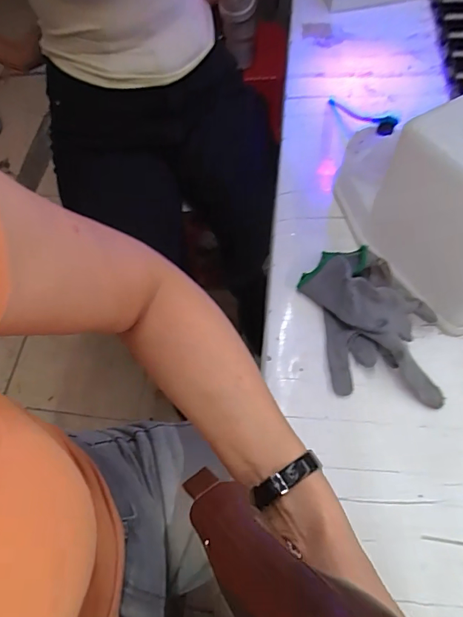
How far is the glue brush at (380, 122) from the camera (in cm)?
60.1
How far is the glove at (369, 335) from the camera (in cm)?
45.7
